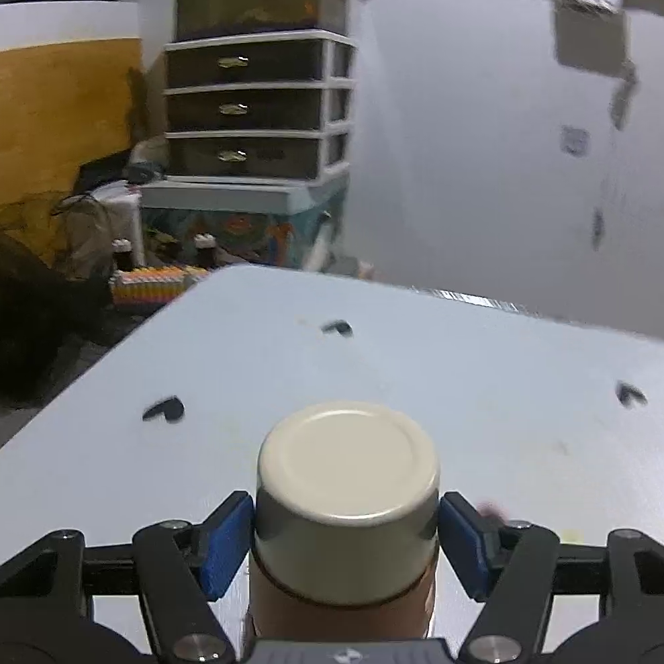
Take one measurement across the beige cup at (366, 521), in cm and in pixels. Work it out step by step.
Actual span ≈ 4.8 cm
Opposite edges: (255, 519), (436, 523)
Span in pixels = √((436 - 255)² + (523 - 519)²) = 181 px
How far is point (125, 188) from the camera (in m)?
0.881
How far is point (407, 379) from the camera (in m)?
0.361
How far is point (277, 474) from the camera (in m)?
0.127
